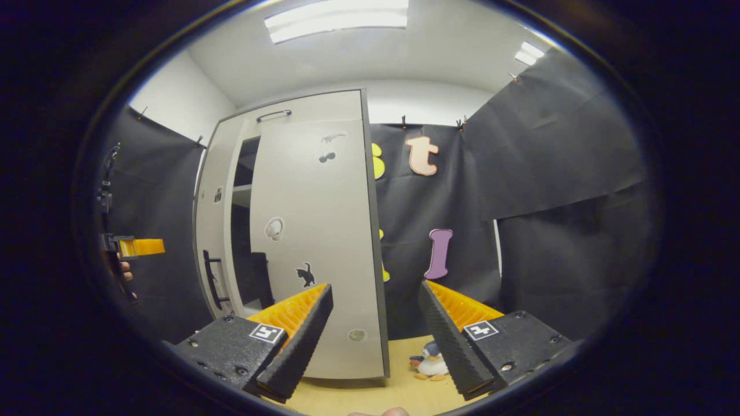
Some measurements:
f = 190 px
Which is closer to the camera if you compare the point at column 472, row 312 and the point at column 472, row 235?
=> the point at column 472, row 312
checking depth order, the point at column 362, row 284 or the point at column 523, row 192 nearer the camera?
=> the point at column 362, row 284
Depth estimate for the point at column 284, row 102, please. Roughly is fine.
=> 437mm
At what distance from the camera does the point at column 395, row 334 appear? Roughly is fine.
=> 805mm
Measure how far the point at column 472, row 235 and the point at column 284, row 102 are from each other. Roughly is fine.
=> 1091mm
